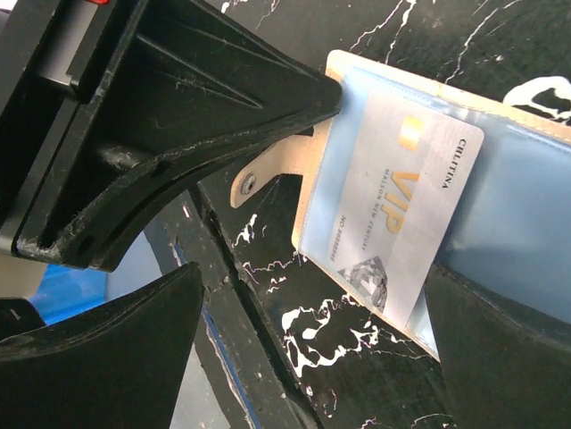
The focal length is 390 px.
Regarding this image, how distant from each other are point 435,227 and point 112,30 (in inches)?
5.06

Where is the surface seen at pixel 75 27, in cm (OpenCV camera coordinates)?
(-6.2, -5.6, 12.1)

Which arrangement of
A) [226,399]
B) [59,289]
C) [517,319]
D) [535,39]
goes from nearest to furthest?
[517,319]
[535,39]
[226,399]
[59,289]

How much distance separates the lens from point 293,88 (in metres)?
0.153

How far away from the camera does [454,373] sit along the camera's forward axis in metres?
0.112

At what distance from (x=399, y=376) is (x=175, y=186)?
135 millimetres

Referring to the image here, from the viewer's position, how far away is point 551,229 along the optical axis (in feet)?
0.372

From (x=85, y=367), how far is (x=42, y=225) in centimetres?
5.6

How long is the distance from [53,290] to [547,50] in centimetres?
64.1

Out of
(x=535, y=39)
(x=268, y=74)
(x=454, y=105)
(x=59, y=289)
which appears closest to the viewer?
(x=535, y=39)

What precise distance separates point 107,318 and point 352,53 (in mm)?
138

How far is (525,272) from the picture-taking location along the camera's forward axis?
121mm

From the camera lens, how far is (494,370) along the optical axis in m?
0.086

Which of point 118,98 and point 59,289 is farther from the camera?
point 59,289

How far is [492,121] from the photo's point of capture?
0.122m

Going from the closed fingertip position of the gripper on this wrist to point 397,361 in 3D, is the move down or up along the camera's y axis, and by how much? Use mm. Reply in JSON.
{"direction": "down", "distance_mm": 50}

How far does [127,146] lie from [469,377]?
126 mm

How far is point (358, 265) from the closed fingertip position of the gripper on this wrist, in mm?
37

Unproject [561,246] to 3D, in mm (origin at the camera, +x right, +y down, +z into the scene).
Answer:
(85, 10, 112)

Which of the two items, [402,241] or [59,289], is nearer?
[402,241]

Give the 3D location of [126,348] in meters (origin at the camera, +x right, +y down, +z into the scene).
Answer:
(-0.036, 0.031, 0.092)

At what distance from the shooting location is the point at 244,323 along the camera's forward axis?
0.987 ft

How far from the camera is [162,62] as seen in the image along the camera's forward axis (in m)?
0.140

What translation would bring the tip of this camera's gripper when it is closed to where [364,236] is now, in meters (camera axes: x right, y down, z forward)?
(0.025, -0.011, 0.023)

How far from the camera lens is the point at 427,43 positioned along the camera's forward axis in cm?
13.7

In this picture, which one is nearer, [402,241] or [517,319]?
[517,319]

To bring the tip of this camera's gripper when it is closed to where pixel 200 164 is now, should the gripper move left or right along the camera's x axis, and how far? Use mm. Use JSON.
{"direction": "left", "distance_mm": 42}
